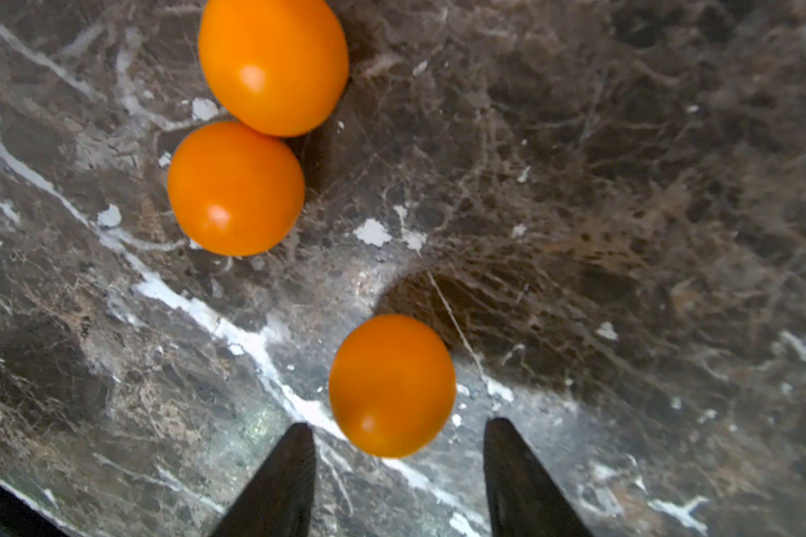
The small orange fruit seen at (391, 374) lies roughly 0.019 metres from the fingertips.
